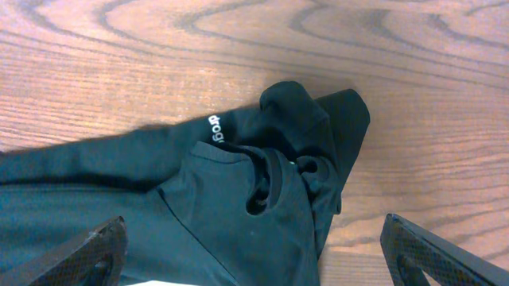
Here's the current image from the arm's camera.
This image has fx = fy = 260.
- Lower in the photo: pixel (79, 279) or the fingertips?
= pixel (79, 279)
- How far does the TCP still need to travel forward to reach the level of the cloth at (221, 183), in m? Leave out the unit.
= 0.150
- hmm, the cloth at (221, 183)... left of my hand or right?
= left
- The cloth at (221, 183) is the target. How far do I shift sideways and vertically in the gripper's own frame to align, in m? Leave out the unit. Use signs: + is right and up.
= [-0.032, -0.078]
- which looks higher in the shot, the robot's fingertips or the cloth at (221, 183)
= the cloth at (221, 183)
